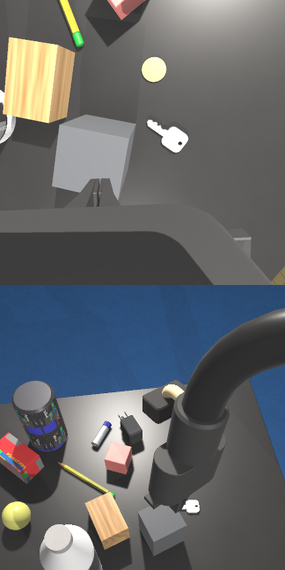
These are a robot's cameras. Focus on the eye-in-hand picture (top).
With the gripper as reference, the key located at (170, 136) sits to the right.
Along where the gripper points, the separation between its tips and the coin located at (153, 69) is 8.6 cm.
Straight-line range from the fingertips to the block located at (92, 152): 3.6 cm.
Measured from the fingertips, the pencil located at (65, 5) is 17.2 cm away.
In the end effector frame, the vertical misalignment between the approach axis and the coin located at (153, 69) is 8.3 cm up.
